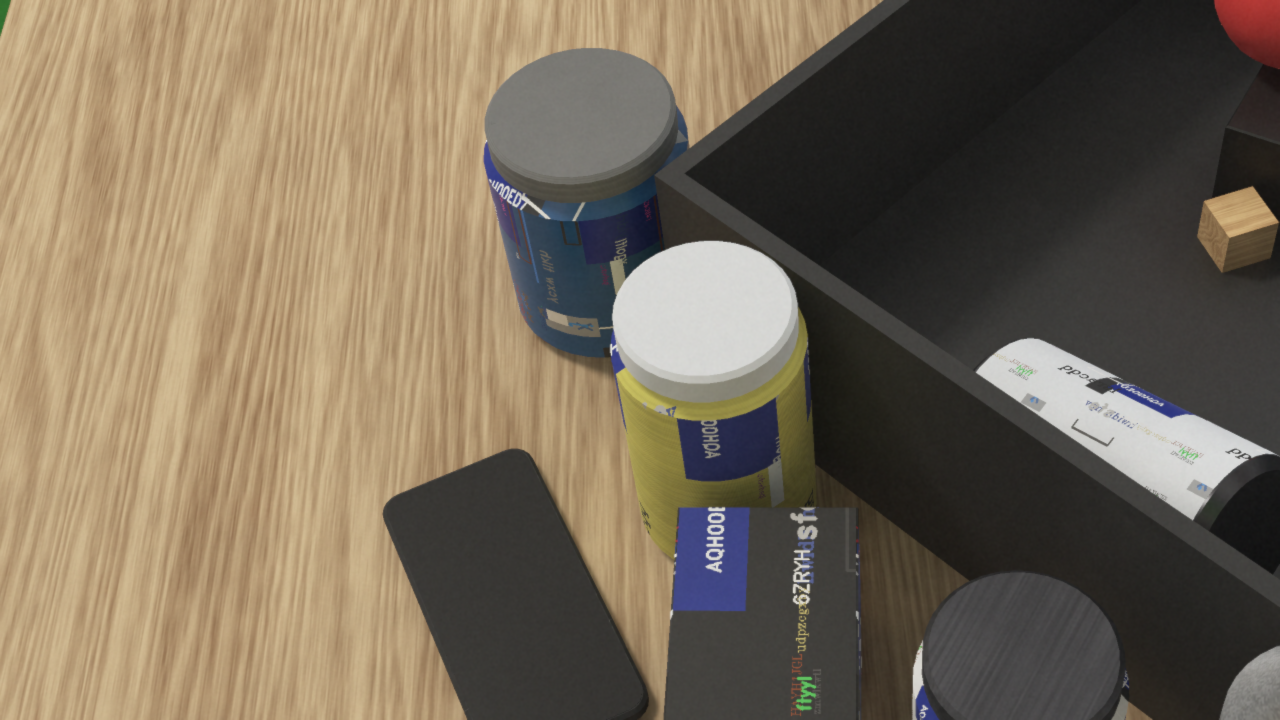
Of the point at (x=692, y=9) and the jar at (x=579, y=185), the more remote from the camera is the point at (x=692, y=9).
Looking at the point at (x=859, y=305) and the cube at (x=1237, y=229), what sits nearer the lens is the point at (x=859, y=305).
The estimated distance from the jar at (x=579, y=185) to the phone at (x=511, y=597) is 168 mm.
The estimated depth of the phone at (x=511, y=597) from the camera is 753 mm.
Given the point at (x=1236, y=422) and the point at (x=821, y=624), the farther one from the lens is the point at (x=1236, y=422).
